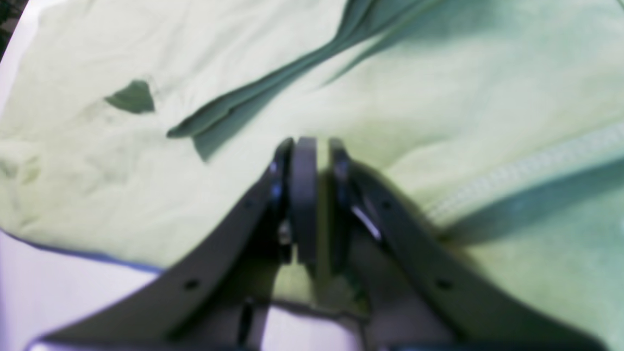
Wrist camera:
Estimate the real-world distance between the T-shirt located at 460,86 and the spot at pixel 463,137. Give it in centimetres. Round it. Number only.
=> 2
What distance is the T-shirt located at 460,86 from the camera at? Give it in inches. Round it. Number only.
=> 4
